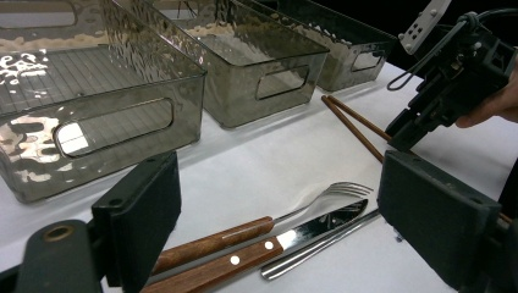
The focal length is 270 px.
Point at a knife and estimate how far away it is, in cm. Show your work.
Position in the image: (198, 278)
Edges: (253, 244), (261, 263)
Apparent size = √((261 − 253)² + (263 − 244)²) = 21 px
Real size ≈ 1.4 cm
Depth = focal length × real size ÷ apparent size = 270 × 1.4 ÷ 21 = 18.0 cm
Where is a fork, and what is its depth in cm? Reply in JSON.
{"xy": [189, 252], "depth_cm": 17.2}
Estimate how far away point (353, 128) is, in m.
0.341
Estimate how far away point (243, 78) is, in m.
0.258
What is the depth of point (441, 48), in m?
0.248
